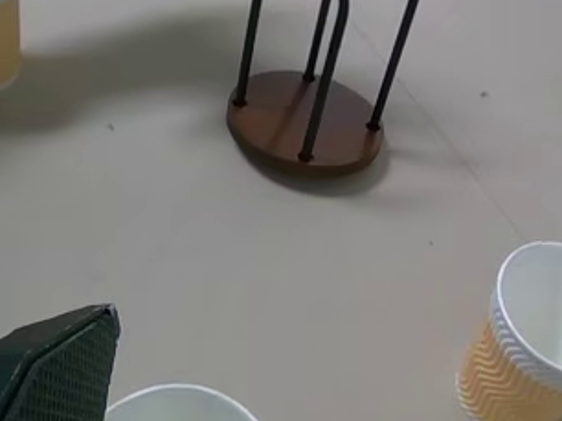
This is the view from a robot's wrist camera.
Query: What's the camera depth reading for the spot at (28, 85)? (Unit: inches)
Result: The depth of the spot at (28, 85) is 18.5 inches.
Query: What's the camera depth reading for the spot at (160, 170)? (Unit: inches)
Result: The depth of the spot at (160, 170) is 17.4 inches.
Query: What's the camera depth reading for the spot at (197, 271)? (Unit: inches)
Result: The depth of the spot at (197, 271) is 15.6 inches.
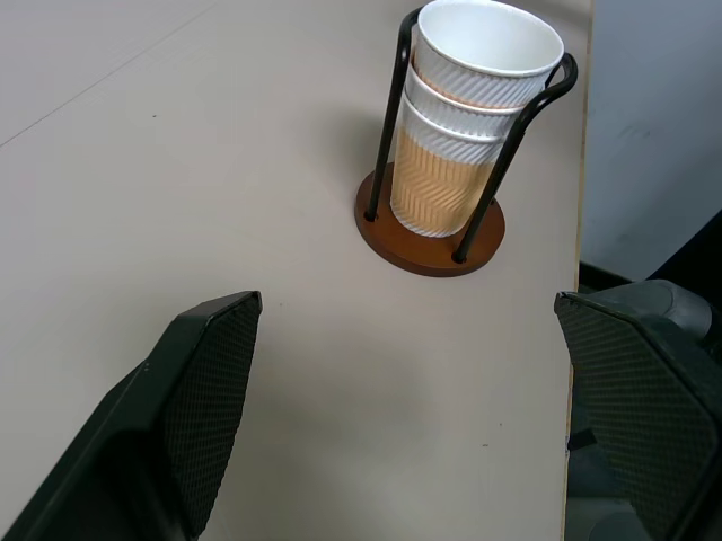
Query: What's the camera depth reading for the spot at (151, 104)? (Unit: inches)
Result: The depth of the spot at (151, 104) is 13.2 inches.
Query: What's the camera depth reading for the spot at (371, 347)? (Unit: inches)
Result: The depth of the spot at (371, 347) is 9.5 inches.
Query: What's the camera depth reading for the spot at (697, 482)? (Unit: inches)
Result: The depth of the spot at (697, 482) is 2.4 inches.
